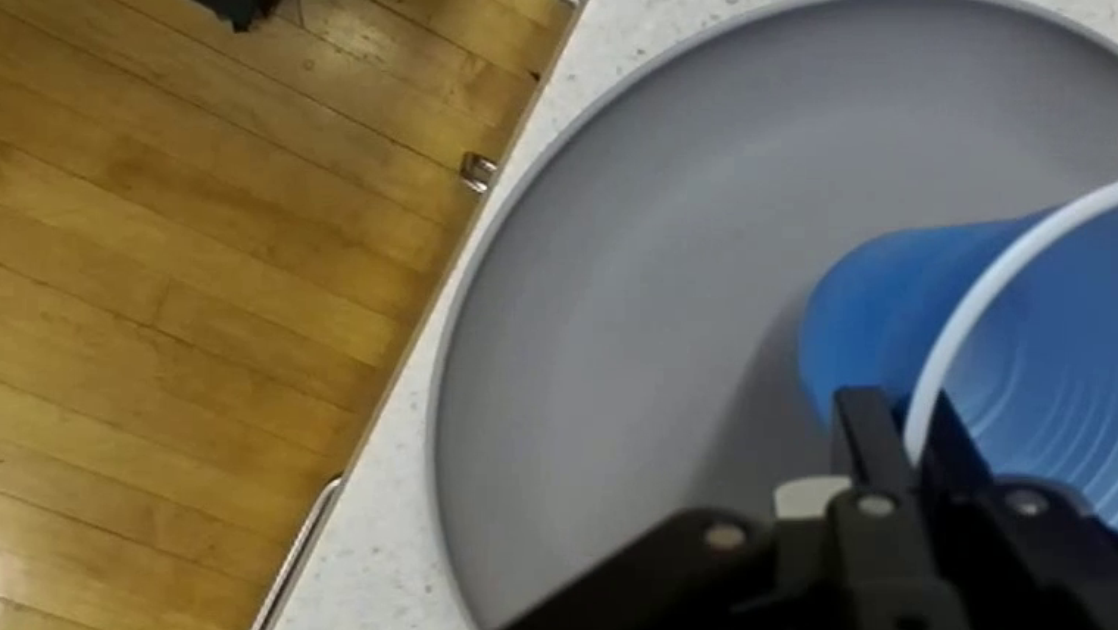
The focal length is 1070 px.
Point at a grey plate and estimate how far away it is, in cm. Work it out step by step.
Location: (873, 111)
Edge pixels: (437, 502), (1053, 16)
Size in the image = √((1053 - 437)² + (502 - 16)²) = 785 px
True size ≈ 21.7 cm
Depth = focal length × true size / size in the image = 1070 × 21.7 / 785 = 29.6 cm
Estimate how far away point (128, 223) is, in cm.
108.6
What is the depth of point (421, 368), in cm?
30.4
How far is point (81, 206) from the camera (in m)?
1.074
